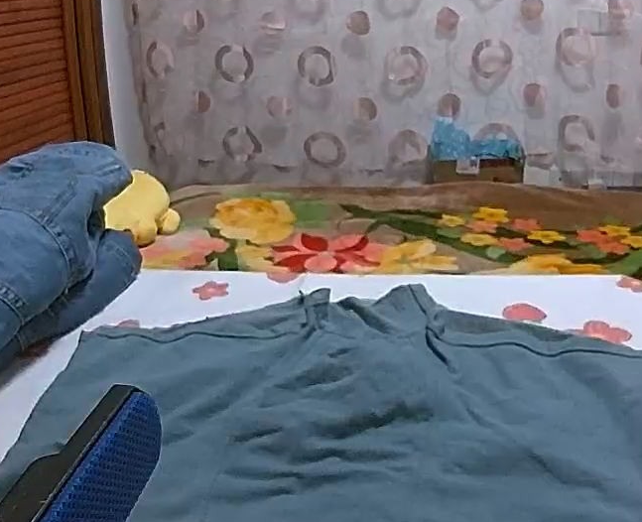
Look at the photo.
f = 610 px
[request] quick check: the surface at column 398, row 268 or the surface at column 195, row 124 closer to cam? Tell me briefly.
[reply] The surface at column 398, row 268, it seems.
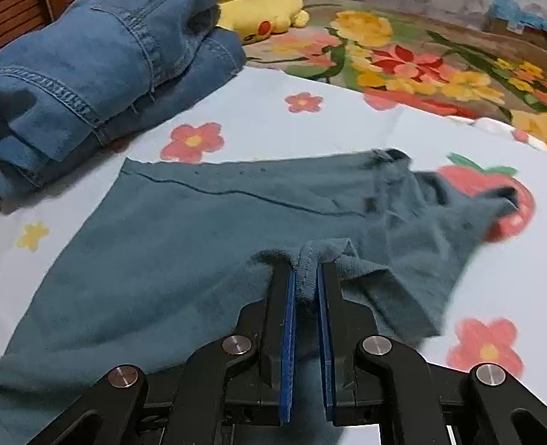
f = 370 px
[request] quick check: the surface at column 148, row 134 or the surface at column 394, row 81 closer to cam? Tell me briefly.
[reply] The surface at column 148, row 134, it seems.
